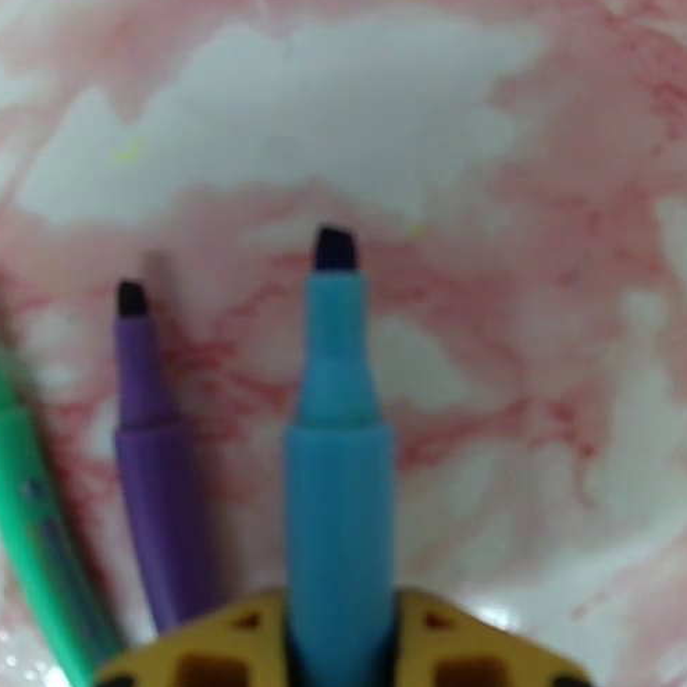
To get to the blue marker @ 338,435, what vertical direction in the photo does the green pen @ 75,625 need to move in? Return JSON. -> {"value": "up"}
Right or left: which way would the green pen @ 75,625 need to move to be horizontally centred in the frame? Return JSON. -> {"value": "right"}
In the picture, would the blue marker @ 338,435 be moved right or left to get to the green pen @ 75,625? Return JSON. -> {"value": "left"}
